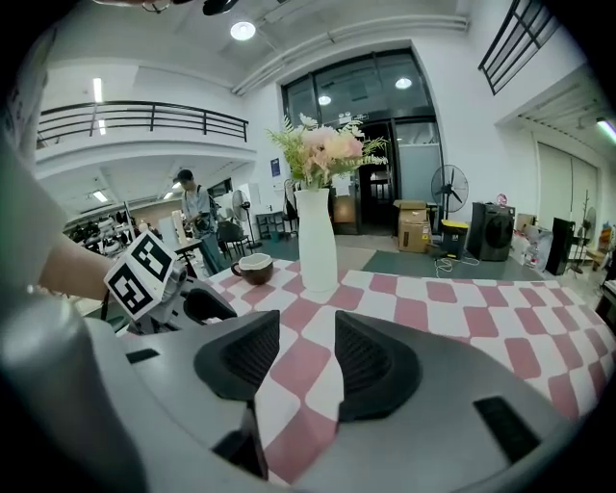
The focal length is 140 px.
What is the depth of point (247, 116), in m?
3.37
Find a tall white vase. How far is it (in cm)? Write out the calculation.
Location: (318, 244)
Edge pixels: (298, 241), (334, 239)
Size in the image = sqrt((334 - 298)^2 + (241 - 239)^2) = 36 px
Real size: about 8.0 cm
Distance = focal length * real size / size in the image = 140 * 8.0 / 36 = 31.1 cm
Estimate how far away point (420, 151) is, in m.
2.18
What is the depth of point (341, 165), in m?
0.22
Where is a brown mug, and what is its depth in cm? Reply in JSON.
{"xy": [255, 268], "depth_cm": 36.9}
